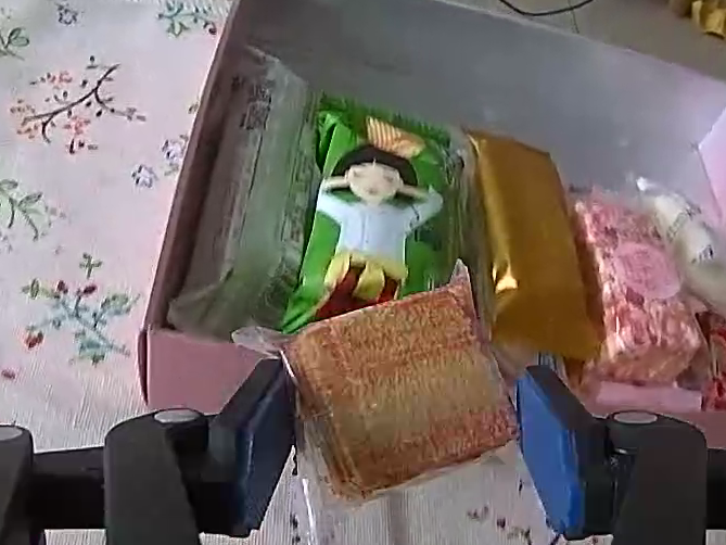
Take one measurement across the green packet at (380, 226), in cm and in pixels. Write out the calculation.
Real span ~ 4.7 cm
Endpoints: (312, 215), (457, 239)
Apparent span = sqrt((457 - 312)**2 + (239 - 215)**2) = 147 px
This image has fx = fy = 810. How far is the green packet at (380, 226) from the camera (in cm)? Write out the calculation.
Depth = focal length * real span / apparent span = 810 * 4.7 / 147 = 25.9 cm
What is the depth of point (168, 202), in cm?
29.1
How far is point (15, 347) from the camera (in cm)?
23.4
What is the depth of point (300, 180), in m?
0.272
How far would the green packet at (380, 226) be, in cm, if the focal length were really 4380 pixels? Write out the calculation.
Depth = focal length * real span / apparent span = 4380 * 4.7 / 147 = 140.0 cm
